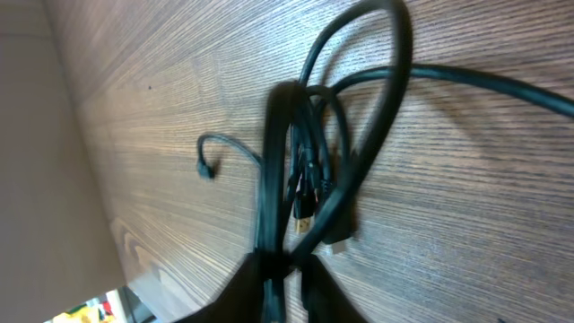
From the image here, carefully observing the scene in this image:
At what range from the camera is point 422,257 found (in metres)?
0.165

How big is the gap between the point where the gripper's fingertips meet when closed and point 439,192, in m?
0.099

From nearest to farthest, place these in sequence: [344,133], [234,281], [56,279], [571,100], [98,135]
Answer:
[234,281], [571,100], [344,133], [98,135], [56,279]

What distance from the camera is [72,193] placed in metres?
0.725

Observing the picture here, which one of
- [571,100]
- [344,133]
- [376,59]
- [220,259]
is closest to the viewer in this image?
[571,100]

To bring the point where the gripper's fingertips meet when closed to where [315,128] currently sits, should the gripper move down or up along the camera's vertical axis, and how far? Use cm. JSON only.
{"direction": "up", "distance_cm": 5.4}

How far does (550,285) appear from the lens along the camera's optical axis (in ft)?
0.415

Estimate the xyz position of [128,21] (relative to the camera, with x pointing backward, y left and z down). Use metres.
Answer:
(-0.363, 0.196, -0.174)

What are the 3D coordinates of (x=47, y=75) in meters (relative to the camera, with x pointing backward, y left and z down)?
(-0.680, 0.558, -0.200)

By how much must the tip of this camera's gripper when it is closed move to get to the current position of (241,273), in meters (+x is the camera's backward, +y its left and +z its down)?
(0.019, 0.011, -0.005)

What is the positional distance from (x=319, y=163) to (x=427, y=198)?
63 mm

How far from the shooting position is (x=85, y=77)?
0.568 meters

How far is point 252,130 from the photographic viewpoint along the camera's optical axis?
0.800 ft

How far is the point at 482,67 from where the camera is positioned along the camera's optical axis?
12.4cm

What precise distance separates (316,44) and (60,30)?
702mm

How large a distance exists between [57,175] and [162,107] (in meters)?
0.543

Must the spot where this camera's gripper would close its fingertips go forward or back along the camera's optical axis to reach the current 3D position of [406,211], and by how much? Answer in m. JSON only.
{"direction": "forward", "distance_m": 0.070}

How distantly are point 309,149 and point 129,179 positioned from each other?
46.5 centimetres

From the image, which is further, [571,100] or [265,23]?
[265,23]

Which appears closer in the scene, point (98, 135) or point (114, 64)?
point (114, 64)

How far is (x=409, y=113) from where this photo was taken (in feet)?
0.492

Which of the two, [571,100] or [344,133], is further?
[344,133]

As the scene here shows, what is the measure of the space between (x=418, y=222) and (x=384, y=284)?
0.181ft

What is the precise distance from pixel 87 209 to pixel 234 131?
0.692m

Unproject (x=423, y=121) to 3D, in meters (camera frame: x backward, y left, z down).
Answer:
(-0.146, -0.070, -0.020)

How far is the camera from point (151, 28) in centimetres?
32.6

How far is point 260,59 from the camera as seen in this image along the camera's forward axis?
216mm
